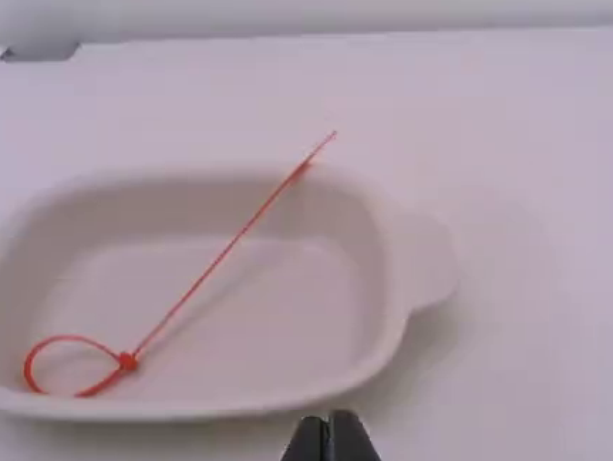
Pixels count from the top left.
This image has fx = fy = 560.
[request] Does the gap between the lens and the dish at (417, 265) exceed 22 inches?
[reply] no
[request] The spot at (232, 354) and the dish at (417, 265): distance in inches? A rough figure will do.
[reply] I get 4 inches.
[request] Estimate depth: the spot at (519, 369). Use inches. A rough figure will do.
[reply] Its depth is about 10 inches.
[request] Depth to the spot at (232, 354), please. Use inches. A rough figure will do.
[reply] Its depth is about 11 inches.
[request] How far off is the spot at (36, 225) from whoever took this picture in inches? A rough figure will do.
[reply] Depth: 11 inches.
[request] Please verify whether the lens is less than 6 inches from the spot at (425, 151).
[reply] no
